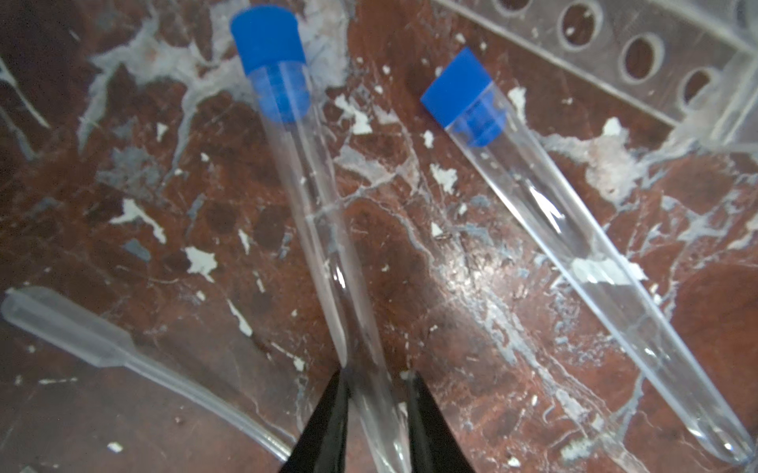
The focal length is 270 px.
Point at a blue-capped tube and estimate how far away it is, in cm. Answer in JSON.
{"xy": [467, 104], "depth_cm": 6.6}
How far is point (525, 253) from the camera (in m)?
0.087
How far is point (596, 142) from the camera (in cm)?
8.0
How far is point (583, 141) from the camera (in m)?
0.079
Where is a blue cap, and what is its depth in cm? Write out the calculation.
Position in the image: (274, 45)
Opposite edges: (236, 44), (298, 31)
Apparent size = √((298 − 236)² + (44 − 31)²) = 63 px
Actual size ≈ 1.6 cm
Depth = focal length × actual size / apparent size = 270 × 1.6 / 63 = 6.9 cm
